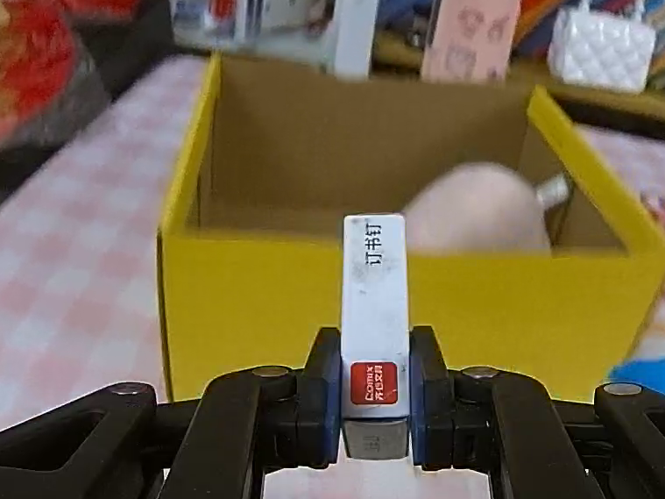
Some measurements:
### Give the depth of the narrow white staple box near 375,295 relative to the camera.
Around 138 millimeters.

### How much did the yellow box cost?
Can't tell from the photo.

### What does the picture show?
A gripper holds a narrow white box with a red label in front of an open yellow box on a pink and white checked surface.

